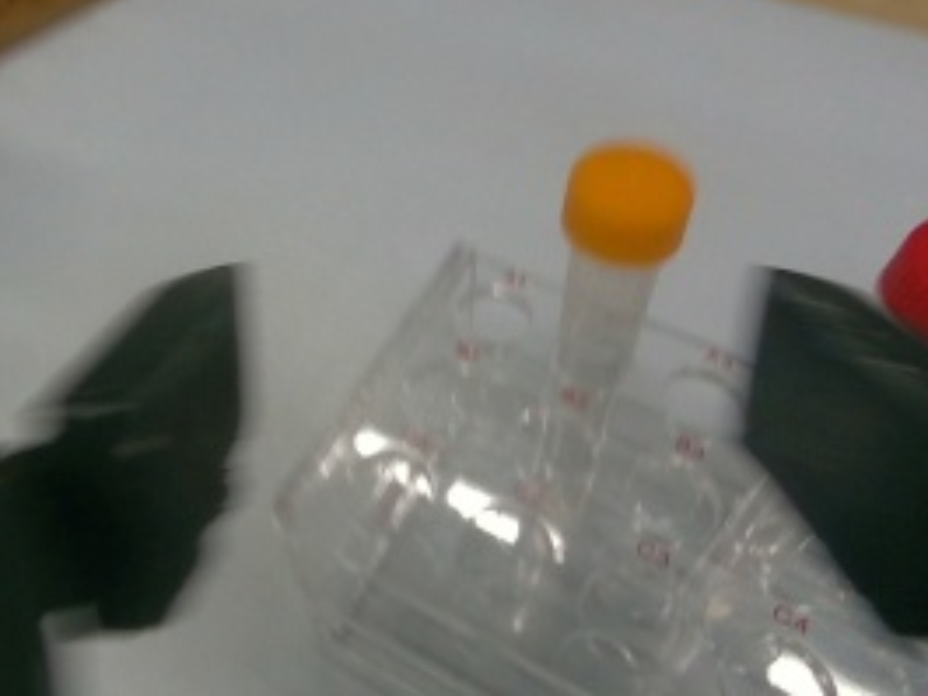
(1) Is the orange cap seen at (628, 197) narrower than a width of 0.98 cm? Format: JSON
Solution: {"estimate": false}
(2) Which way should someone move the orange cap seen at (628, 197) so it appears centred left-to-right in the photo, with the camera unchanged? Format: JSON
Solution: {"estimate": "left"}
